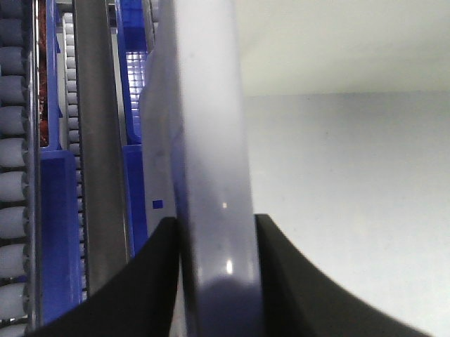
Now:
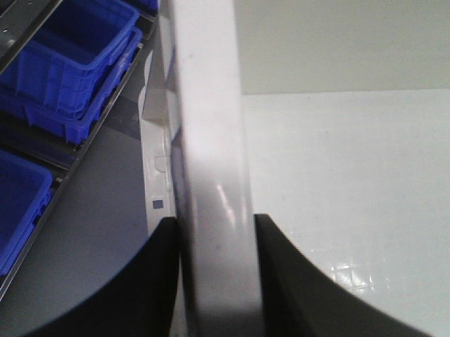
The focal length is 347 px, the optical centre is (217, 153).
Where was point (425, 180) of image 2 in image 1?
[428, 182]
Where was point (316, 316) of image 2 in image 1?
on the gripper
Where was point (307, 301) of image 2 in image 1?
on the gripper
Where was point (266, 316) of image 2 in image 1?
on the gripper
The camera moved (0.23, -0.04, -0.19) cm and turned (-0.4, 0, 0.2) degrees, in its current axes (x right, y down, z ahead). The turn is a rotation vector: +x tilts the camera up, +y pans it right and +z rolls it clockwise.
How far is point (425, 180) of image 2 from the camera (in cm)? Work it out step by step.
In image 1: (428, 182)
Lens distortion: small
With the camera's turn undone = (428, 182) rotated by (0.4, 0, -0.2) degrees = (428, 179)
Disparity in x = 428 − 425 = 3 px, too small to triangulate
Depth ≈ 34.1 cm
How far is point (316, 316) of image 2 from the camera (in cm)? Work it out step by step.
In image 1: it moves with the camera, so can't triangulate
Depth ≈ 6.5 cm
